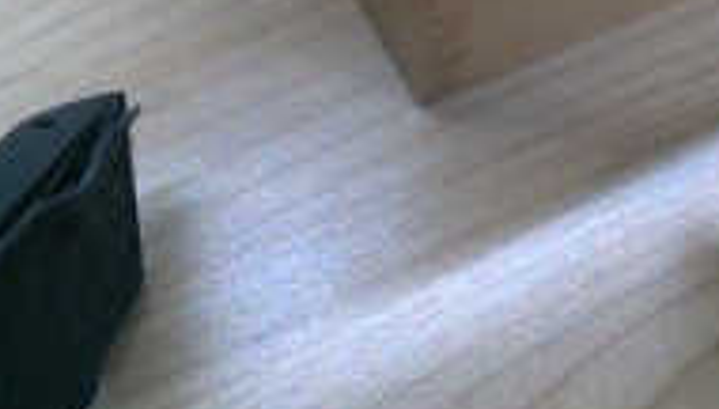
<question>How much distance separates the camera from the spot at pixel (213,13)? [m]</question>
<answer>0.118 m or so.</answer>
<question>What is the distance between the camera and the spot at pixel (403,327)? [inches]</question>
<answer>It's 4.0 in away.</answer>
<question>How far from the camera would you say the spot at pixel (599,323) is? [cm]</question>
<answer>It's 10.1 cm away.</answer>
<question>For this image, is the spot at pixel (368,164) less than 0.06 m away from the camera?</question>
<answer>No</answer>
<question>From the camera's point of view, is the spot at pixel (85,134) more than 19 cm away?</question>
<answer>No</answer>
